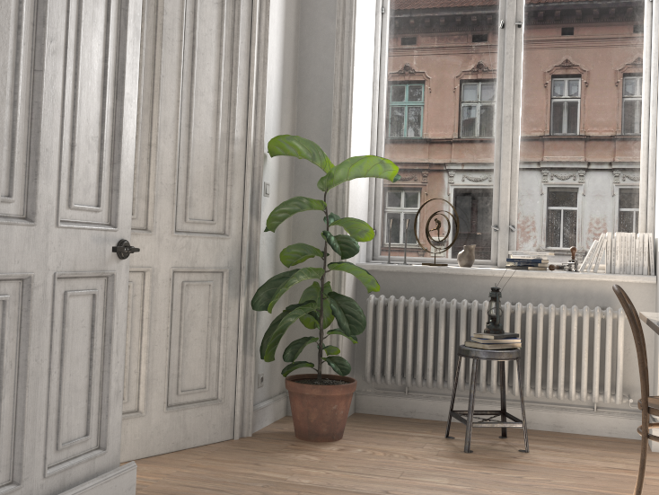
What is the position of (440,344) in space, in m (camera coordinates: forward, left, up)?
(4.73, -0.66, -0.58)

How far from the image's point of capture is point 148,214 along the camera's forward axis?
3803 millimetres

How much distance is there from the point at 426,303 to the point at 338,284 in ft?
1.78

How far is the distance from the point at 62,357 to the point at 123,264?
0.47m

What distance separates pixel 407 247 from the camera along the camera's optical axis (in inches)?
206

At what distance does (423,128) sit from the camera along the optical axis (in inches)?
205

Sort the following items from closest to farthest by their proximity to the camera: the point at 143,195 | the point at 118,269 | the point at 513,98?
the point at 118,269 < the point at 143,195 < the point at 513,98

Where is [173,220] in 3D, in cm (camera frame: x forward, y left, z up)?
(389, 76, 13)

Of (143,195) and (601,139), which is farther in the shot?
(601,139)

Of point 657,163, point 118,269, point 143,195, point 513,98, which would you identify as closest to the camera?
point 118,269

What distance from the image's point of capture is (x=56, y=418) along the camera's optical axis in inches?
112

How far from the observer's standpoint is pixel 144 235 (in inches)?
149

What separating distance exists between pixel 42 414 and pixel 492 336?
2.37m

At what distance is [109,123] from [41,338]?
87 centimetres

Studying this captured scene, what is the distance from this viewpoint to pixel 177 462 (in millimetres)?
3765

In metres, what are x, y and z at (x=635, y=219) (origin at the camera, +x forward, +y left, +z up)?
(4.81, -1.87, 0.17)

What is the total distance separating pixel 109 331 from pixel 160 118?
118 cm

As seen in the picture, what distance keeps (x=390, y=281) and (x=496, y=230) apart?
2.48 ft

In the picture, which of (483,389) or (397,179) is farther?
(483,389)

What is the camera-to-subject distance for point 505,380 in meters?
4.46

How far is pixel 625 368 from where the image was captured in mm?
4589

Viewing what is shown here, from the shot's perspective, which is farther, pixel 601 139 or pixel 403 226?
pixel 403 226

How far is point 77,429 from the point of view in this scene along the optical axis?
2969 millimetres
